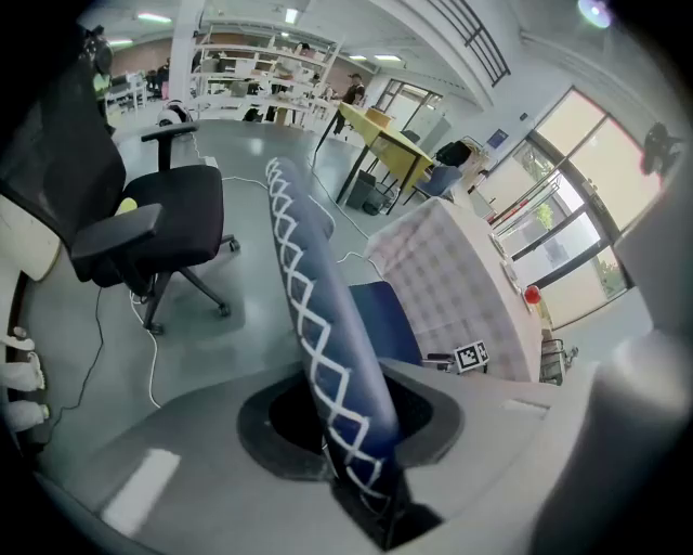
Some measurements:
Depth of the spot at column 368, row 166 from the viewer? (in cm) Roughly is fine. approx. 224 cm
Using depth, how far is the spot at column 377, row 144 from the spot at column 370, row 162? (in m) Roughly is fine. approx. 0.70 m
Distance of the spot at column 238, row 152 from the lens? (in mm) approx. 1322 mm
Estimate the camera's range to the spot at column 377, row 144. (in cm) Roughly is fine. approx. 168 cm
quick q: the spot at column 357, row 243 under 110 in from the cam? yes
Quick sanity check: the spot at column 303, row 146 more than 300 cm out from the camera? no
